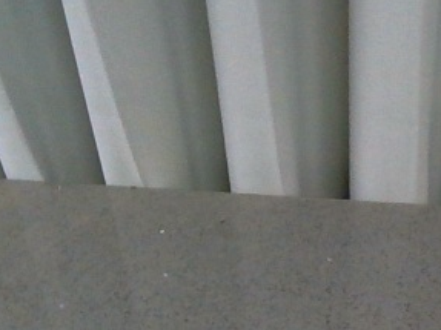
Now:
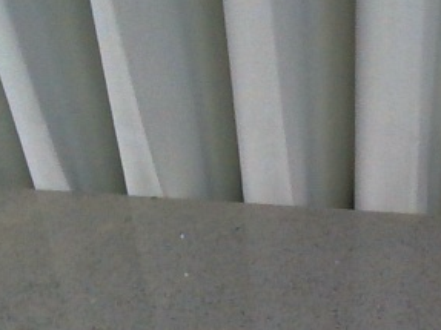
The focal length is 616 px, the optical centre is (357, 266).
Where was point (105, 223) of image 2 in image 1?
[79, 217]
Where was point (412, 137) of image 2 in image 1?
[411, 122]
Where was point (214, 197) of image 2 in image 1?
[198, 186]
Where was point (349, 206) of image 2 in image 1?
[344, 195]
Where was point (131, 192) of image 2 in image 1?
[109, 181]
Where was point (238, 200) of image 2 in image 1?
[224, 189]
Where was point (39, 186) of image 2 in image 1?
[10, 175]
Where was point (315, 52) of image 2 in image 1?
[305, 29]
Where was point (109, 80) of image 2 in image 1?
[80, 61]
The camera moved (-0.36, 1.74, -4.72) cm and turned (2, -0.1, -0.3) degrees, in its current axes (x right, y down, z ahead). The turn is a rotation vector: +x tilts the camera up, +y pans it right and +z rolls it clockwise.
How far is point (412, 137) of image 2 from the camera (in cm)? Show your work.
In image 1: (411, 122)
Lens distortion: small
Corrected for the turn = (411, 122) rotated by (-2, 0.1, 0.3) degrees = (412, 145)
Parallax in y = 145 - 137 = 8 px, too small to triangulate
Depth ~ 63.8 cm
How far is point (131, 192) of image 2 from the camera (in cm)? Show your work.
In image 1: (109, 181)
Lens distortion: small
Corrected for the turn = (109, 181) rotated by (-2, 0.1, 0.3) degrees = (112, 202)
Parallax in x = 112 - 131 = -19 px
Pixels from centre = 112 - 357 = -245 px
Depth = (focal length * move right - pixels from centre * move ahead) / parallax = (616 * (-0.36) - (-245) * (-4.72)) / (-19) = (-221.76 - 1156.4) / (-19) = -1378.16 / (-19) = 72.5 cm
